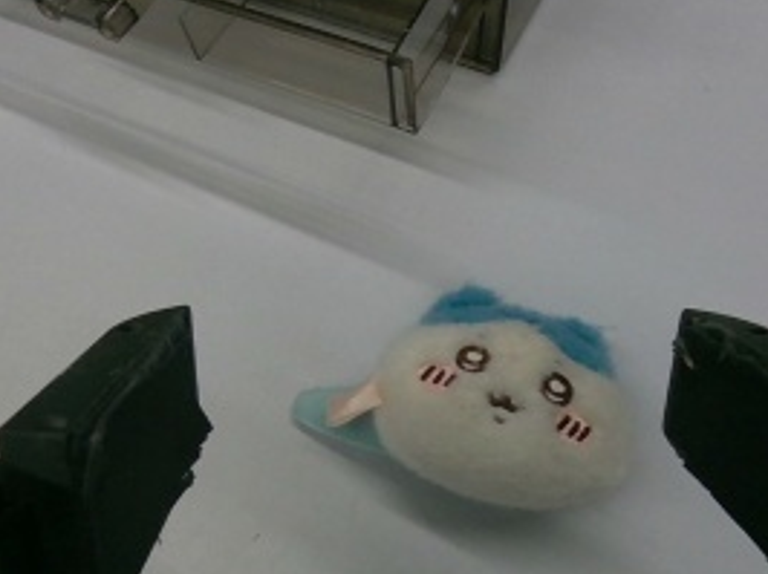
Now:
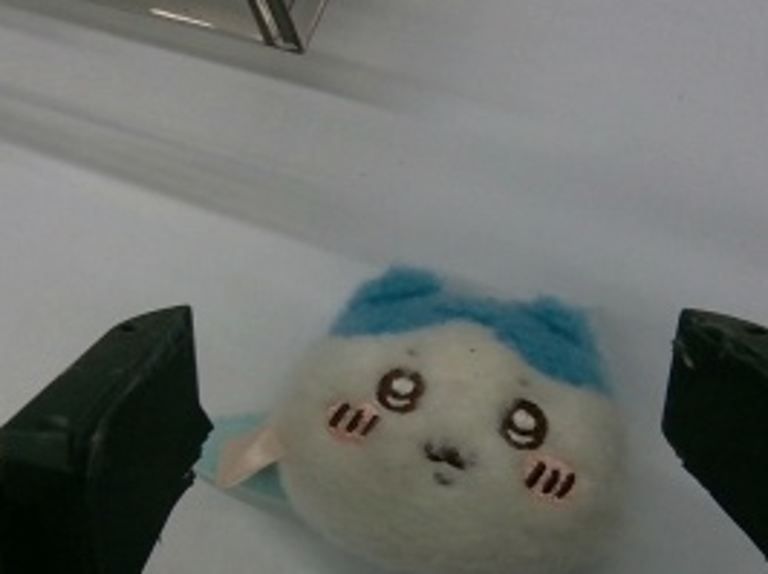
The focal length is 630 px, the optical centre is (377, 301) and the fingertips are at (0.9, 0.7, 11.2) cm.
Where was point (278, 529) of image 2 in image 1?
[358, 472]
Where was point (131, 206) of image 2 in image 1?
[261, 231]
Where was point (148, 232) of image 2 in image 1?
[273, 250]
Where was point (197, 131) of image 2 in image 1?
[318, 183]
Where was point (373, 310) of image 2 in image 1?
[453, 309]
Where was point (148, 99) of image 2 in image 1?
[283, 157]
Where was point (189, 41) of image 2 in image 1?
[319, 120]
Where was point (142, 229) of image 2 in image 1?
[269, 248]
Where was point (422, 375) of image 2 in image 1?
[489, 350]
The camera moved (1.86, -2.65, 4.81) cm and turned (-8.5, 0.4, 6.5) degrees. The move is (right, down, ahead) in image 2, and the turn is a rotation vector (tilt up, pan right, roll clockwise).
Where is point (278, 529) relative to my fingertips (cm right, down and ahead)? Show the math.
In image 1: (358, 472)
Lens distortion: small
Corrected for the turn = (358, 472) rotated by (8.5, -0.4, -6.5) degrees = (368, 376)
Disparity in y = 376 − 529 = -153 px
Pixels from centre = 376 − 301 = 75 px
Depth = (focal length × move down − pixels from centre × move ahead) / disparity = (630 × (-2.65) − 75 × 4.81) / (-153) = (-1669.5 − 360.75) / (-153) = -2030.25 / (-153) = 13.3 cm
Right of the camera = (x − centre x) × depth / focal length = (278 − 377) × 13.3 / 630 = -2.1 cm
Down from the camera = (y − centre y) × depth / focal length = (529 − 301) × 13.3 / 630 = 4.8 cm
Offset = (right, down, depth) − fingertips = (-2.1, 4.8, 13.3) − (0.9, 0.7, 11.2) = (-3.0, 4.1, 2.1) cm
Would the fingertips close on that exact spot? no
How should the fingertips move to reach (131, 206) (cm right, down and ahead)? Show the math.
In image 1: (261, 231)
Lens distortion: small
Corrected for the turn = (261, 231) rotated by (8.5, -0.4, -6.5) degrees = (241, 149)
Disparity in x = 241 − 131 = 110 px
Pixels from centre = 241 − 377 = -136 px
Depth = (focal length × move right − pixels from centre × move ahead) / disparity = (630 × 1.86 − (-136) × 4.81) / 110 = (1171.8 − (-654.16)) / 110 = 1825.96 / 110 = 16.6 cm
Right of the camera = (x − centre x) × depth / focal length = (131 − 377) × 16.6 / 630 = -6.5 cm
Down from the camera = (y − centre y) × depth / focal length = (206 − 301) × 16.6 / 630 = -2.5 cm
Offset = (right, down, depth) − fingertips = (-6.5, -2.5, 16.6) − (0.9, 0.7, 11.2) = (-7.4, -3.2, 5.4) cm
Would the fingertips close on that exact spot? no
